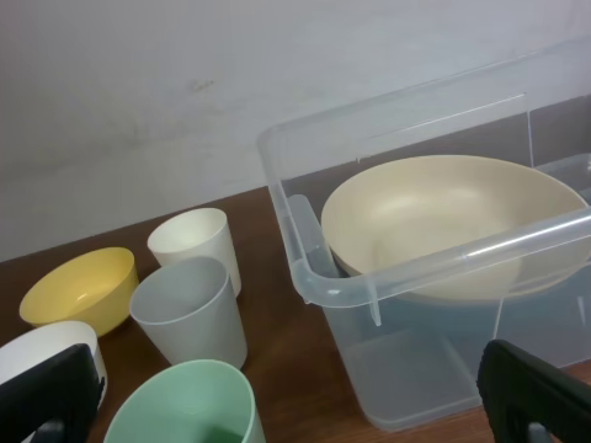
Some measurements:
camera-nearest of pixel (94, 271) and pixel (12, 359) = pixel (12, 359)
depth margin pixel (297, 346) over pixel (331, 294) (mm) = 157
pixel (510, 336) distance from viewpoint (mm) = 223
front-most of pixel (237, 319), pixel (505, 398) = pixel (505, 398)
